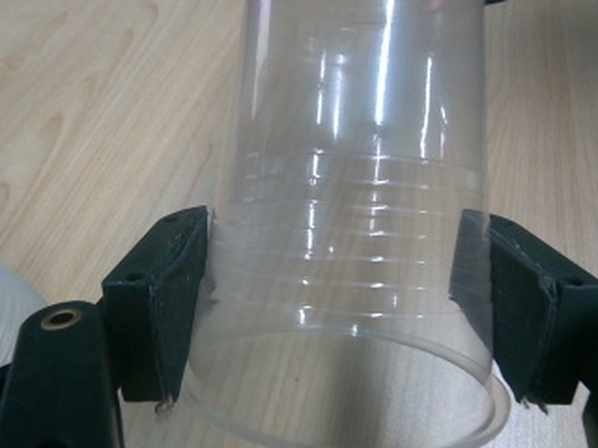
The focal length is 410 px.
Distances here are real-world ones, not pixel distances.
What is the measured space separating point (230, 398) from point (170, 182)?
4.39 inches

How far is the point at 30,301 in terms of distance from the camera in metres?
0.153

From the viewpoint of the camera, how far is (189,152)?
20.6cm

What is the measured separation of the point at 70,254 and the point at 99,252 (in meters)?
0.013

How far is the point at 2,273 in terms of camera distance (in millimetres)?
144

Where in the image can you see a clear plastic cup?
(352, 232)

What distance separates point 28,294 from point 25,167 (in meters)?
0.084

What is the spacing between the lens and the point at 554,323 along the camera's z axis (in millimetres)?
66

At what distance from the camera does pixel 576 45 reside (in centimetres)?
23.9

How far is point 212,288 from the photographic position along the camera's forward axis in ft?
0.301

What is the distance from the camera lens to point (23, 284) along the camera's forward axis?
0.158 m

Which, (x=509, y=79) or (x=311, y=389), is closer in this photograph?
(x=311, y=389)

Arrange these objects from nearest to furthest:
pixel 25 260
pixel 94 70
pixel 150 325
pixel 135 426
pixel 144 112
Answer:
1. pixel 150 325
2. pixel 135 426
3. pixel 25 260
4. pixel 144 112
5. pixel 94 70

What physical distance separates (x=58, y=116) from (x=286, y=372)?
0.192m

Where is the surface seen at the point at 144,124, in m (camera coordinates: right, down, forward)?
(-0.084, -0.054, 0.219)

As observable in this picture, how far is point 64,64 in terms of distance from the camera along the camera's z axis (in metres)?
0.253

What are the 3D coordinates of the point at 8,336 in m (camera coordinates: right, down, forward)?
(-0.096, 0.037, 0.131)

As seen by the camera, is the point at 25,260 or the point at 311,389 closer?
the point at 311,389
